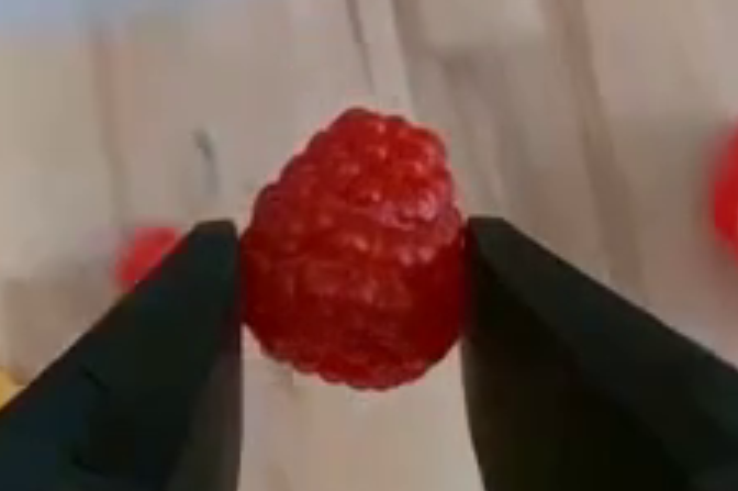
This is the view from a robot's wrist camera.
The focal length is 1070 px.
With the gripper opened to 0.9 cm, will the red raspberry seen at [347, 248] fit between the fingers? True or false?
False
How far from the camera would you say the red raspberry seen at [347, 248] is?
10.0 cm
